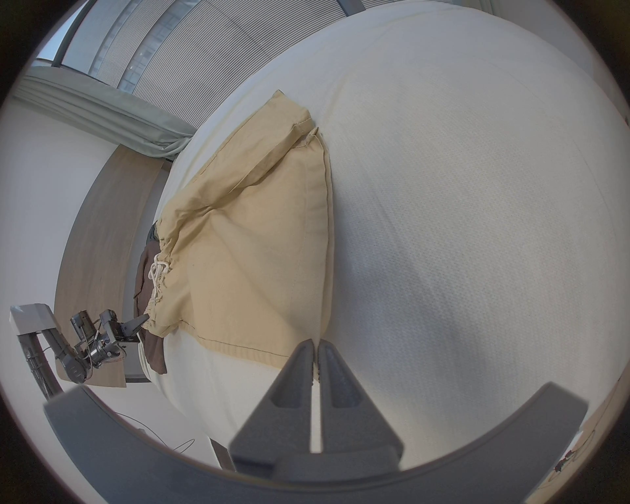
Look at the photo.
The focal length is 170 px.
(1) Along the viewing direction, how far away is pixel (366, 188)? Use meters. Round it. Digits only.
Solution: 0.13
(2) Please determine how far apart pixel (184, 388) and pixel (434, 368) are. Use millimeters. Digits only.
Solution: 394
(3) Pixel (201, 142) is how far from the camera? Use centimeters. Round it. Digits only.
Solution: 55
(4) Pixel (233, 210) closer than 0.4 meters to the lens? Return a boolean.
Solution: True
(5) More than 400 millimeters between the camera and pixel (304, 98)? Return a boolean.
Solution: False
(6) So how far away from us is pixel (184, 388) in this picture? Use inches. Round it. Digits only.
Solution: 9
